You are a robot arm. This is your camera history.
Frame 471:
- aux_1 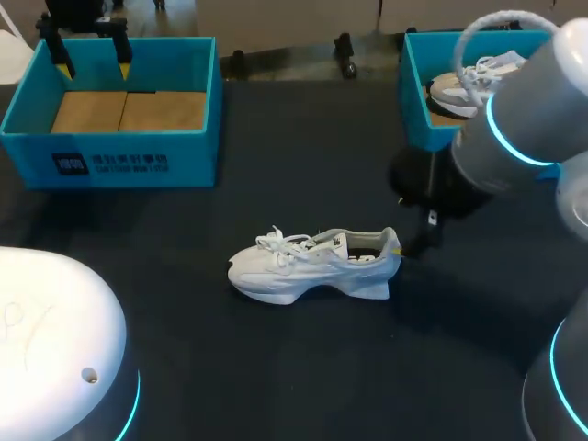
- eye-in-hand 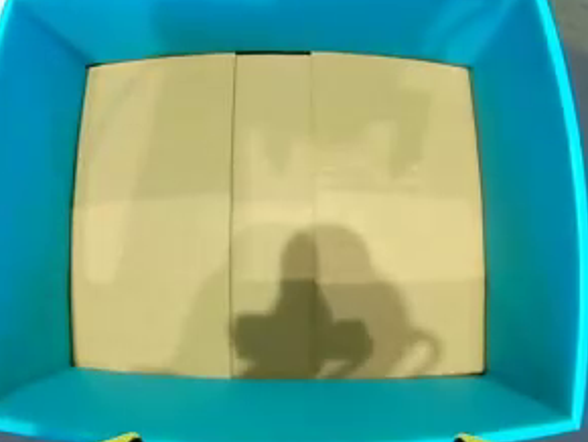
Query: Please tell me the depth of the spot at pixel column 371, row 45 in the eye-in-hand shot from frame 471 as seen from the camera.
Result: 34.7 centimetres, roughly.
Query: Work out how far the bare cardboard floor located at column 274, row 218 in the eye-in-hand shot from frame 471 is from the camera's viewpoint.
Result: It's roughly 34.5 centimetres from the lens.
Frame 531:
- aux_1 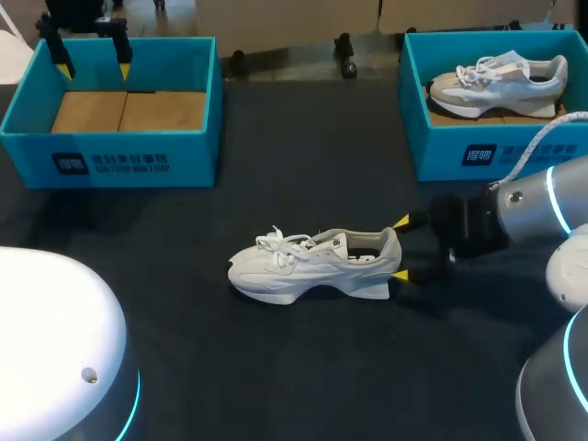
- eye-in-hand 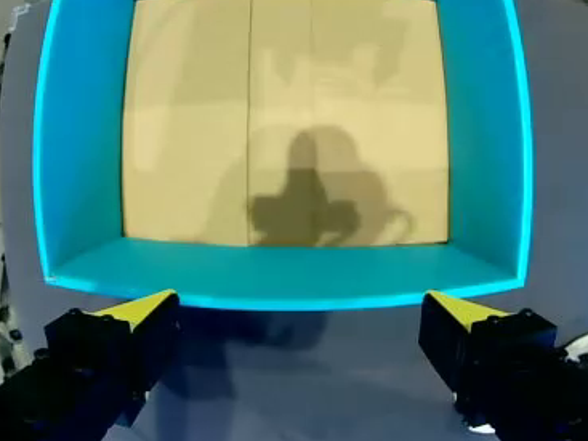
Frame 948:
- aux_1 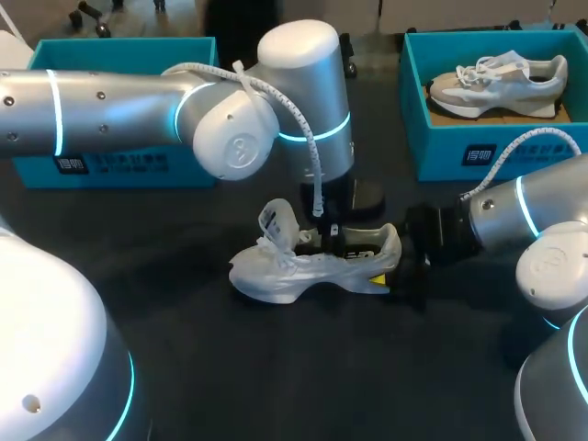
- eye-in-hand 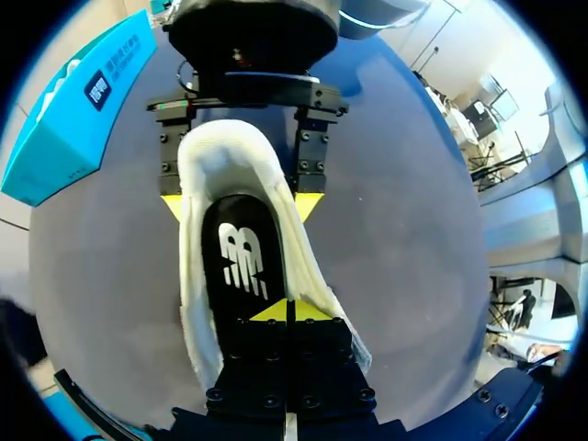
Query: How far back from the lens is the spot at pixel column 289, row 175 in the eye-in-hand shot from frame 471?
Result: It's 34.9 centimetres away.
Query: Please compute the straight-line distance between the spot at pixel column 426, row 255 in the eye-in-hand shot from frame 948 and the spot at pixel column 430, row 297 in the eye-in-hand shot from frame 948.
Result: Straight line: 5.7 centimetres.
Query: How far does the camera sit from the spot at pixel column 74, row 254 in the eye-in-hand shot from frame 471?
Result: I'd say 34.2 centimetres.
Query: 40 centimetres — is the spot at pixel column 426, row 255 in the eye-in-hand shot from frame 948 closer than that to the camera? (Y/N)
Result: Y.
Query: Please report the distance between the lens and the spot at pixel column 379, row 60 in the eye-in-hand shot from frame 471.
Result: It's 36.1 centimetres away.
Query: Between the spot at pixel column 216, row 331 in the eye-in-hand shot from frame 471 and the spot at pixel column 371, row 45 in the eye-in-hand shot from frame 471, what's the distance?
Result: About 27.5 centimetres apart.
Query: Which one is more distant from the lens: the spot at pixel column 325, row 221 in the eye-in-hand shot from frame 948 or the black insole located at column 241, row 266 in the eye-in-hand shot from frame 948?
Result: I think the spot at pixel column 325, row 221 in the eye-in-hand shot from frame 948.
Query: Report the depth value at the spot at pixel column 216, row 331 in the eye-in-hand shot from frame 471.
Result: The spot at pixel column 216, row 331 in the eye-in-hand shot from frame 471 sits about 33.3 centimetres away.
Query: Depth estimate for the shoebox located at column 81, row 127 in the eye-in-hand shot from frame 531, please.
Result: About 25.7 centimetres from the camera.
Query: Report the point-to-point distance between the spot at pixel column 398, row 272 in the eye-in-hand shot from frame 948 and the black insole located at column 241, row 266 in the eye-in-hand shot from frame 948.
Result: It's about 17.2 centimetres.
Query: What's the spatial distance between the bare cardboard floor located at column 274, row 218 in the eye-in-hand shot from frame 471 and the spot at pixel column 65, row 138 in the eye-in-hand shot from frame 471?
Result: About 19.8 centimetres.
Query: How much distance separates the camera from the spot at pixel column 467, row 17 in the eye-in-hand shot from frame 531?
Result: The depth is 24.4 centimetres.
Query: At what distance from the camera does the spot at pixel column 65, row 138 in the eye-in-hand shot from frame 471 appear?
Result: Looks like 33.4 centimetres.
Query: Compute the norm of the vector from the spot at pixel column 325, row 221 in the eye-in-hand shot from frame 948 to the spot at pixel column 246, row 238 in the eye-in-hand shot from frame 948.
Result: I get 9.0 centimetres.
